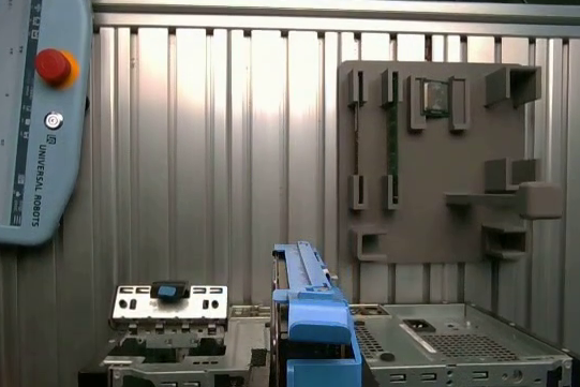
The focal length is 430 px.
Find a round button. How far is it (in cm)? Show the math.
Pixel: (54, 67)
Endpoints: (41, 77), (64, 54)
Size in the image = √((64 - 41)² + (77 - 54)²) = 33 px
Physical size ≈ 2.9 cm
Distance from the camera = focal length · physical size / size in the image = 430 · 2.9 / 33 = 37.8 cm
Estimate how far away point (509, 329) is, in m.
0.382
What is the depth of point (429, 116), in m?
0.449
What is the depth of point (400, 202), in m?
0.433
